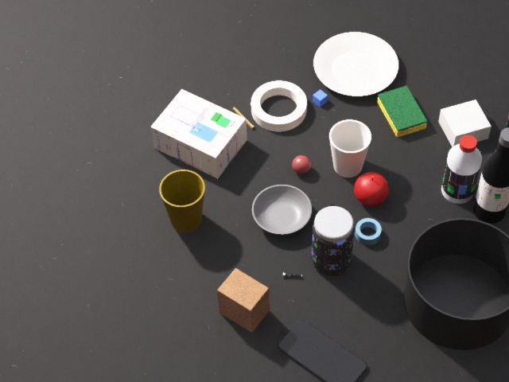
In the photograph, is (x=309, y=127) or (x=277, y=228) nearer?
(x=277, y=228)

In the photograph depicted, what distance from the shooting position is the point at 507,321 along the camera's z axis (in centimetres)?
190.7

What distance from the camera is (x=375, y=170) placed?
7.071 ft

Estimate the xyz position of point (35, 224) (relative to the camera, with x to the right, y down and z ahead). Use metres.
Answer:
(-0.411, 0.063, 2.102)

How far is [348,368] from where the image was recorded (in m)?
1.910

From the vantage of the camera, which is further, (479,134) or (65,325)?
(479,134)

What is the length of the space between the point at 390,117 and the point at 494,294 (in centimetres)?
42.1

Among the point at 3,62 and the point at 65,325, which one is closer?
the point at 65,325

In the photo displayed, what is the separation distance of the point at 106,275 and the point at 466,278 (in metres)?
0.649

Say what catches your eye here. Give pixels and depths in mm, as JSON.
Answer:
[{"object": "jar", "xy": [332, 240], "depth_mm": 1925}, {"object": "cup", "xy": [183, 193], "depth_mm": 2084}]

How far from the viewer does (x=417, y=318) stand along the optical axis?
1929 millimetres

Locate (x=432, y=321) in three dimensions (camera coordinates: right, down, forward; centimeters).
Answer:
(30.0, 21.9, 188.7)

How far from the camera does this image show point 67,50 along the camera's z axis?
2.351 m

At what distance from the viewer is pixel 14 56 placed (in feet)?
7.690

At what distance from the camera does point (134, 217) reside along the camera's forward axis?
2.106m

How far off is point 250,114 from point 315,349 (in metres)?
0.540

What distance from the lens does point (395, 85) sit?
227.6 cm

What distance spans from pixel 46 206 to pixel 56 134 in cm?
17.2
